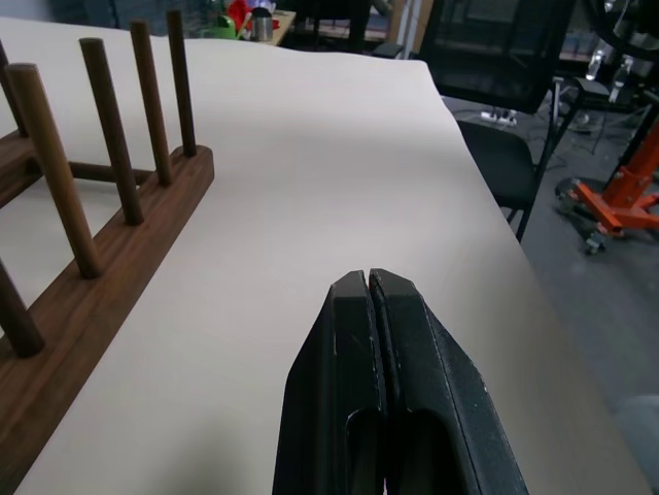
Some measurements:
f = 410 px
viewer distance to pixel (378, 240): 22.5 cm
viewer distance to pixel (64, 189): 13.2 cm
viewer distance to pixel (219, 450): 12.6 cm
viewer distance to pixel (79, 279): 15.2 cm
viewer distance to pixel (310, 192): 25.8 cm
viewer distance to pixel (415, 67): 55.5 cm
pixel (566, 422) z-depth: 14.7 cm
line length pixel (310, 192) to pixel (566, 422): 17.8 cm
